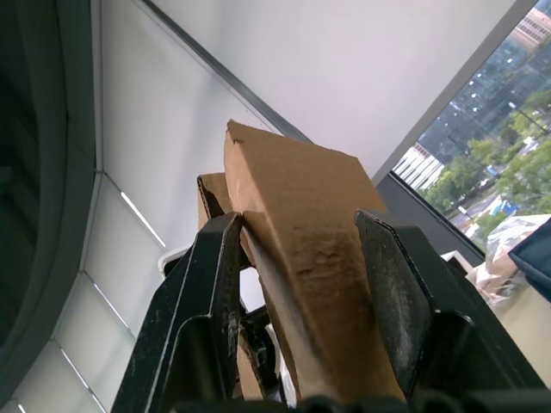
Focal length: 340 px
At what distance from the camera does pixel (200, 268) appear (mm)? ~70 mm.
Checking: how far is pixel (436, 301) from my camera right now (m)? ~0.061 m.
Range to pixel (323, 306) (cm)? ~8.4 cm.
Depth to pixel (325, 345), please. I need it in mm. ~78 mm.
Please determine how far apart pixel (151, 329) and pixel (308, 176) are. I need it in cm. ~7.1 cm.
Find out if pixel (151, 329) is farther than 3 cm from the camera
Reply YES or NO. YES.
